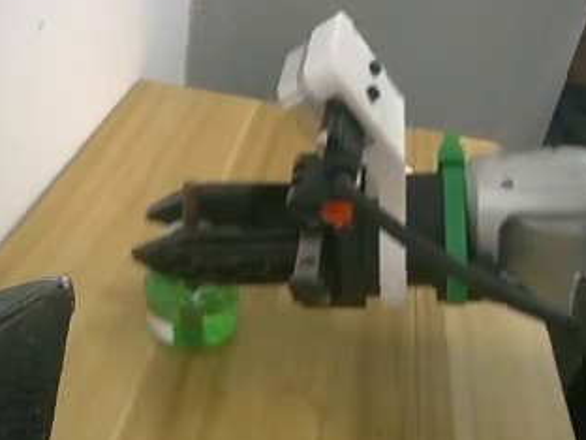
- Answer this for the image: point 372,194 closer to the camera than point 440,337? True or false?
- True.
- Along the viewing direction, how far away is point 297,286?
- Approx. 27.3 centimetres.
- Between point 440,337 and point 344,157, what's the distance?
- Approx. 14.2 centimetres.
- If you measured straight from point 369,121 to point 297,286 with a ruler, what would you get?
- Approx. 6.5 centimetres.
